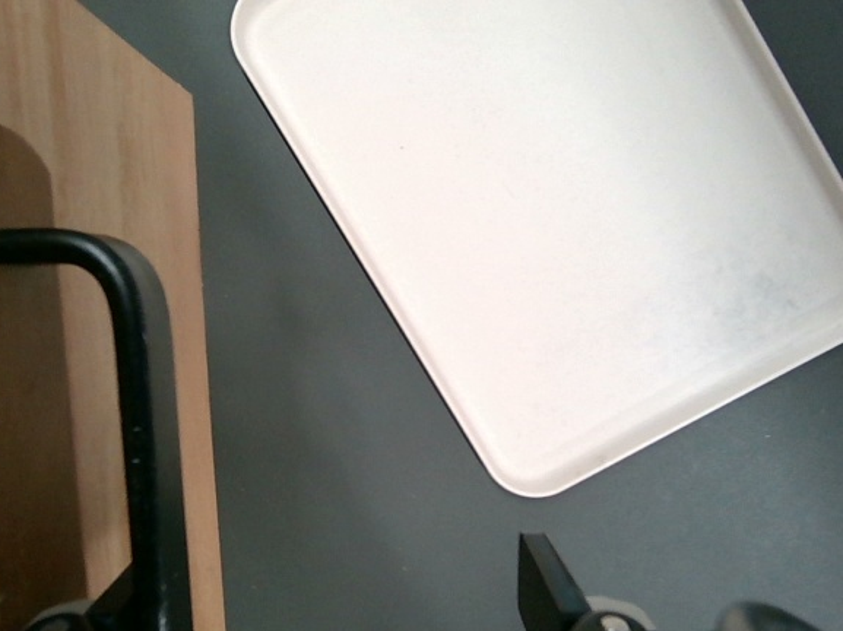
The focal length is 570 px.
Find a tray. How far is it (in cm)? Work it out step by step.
Location: (585, 193)
Edges: (366, 269), (765, 45)
Size in pixels = sqrt((765 - 366)^2 + (269 - 45)^2) = 458 px
Real size: about 27.5 cm
Depth = focal length * real size / size in pixels = 570 * 27.5 / 458 = 34.2 cm
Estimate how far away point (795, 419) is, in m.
0.361
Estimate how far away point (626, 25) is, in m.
0.342
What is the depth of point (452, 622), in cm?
40.4
